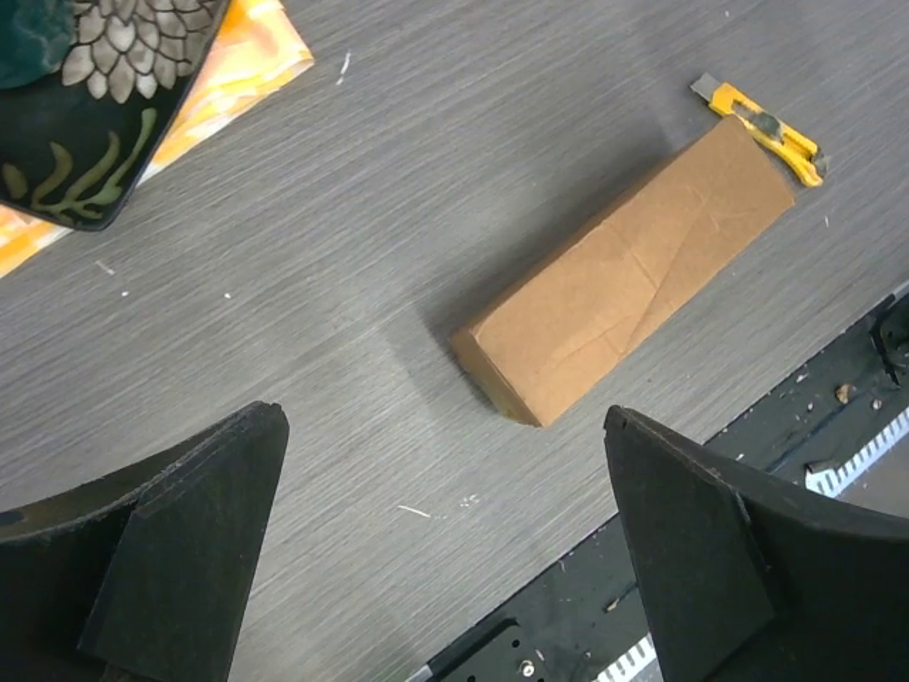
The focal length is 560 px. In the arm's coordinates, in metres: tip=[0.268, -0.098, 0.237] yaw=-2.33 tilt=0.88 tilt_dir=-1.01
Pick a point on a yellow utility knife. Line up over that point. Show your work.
Yellow utility knife: at (787, 142)
Going straight down, the gripper lands at: (346, 360)
Gap right in the image ≈ 0.356 m
Gap up in the image ≈ 0.171 m
Image right, in the arm's axes = (cos(yaw), sin(yaw)) = (cos(-2.33), sin(-2.33)) = (-0.688, -0.725)
Image up, in the arm's axes = (-sin(yaw), cos(yaw)) = (0.725, -0.688)
Move = gap right × image right + gap up × image up = 0.356 × (-0.688, -0.725) + 0.171 × (0.725, -0.688) = (-0.121, -0.376) m
Target = tip + move = (0.268, -0.098) + (-0.121, -0.376) = (0.147, -0.474) m
Distance to move = √((-0.121)² + (-0.376)²) = 0.395 m
Lined up before the move (within 0.02 m)? 0.395 ≥ 0.02, so no
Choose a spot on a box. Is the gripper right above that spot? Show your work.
Box: at (554, 334)
Going straight down, the gripper lands at: (346, 360)
Gap right in the image ≈ 0.109 m
Gap up in the image ≈ 0.017 m
Image right, in the arm's axes = (cos(yaw), sin(yaw)) = (cos(-2.33), sin(-2.33)) = (-0.688, -0.725)
Image up, in the arm's axes = (-sin(yaw), cos(yaw)) = (0.725, -0.688)
Move = gap right × image right + gap up × image up = 0.109 × (-0.688, -0.725) + 0.017 × (0.725, -0.688) = (-0.063, -0.091) m
Target = tip + move = (0.268, -0.098) + (-0.063, -0.091) = (0.205, -0.189) m
Distance to move = √((-0.063)² + (-0.091)²) = 0.111 m
Lined up (within 0.02 m)? 0.111 ≥ 0.02, so no
